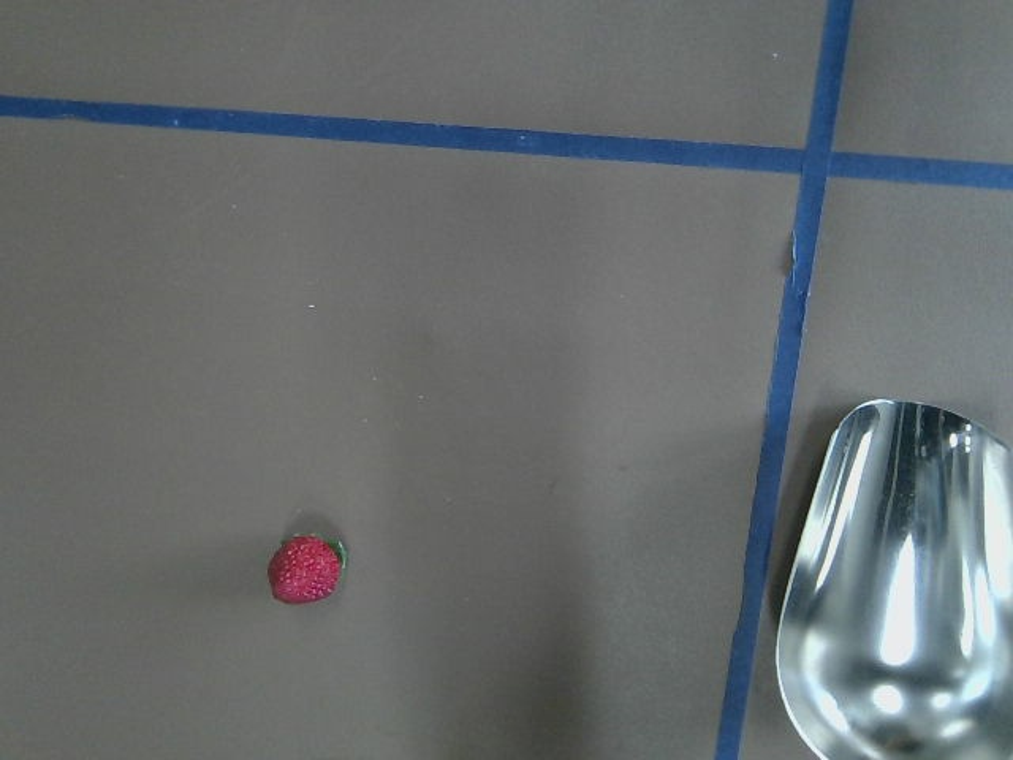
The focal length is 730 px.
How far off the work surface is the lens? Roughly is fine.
The camera is 32 centimetres above the work surface.
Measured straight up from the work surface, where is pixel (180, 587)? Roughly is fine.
Pixel (180, 587) is 0 centimetres above the work surface.
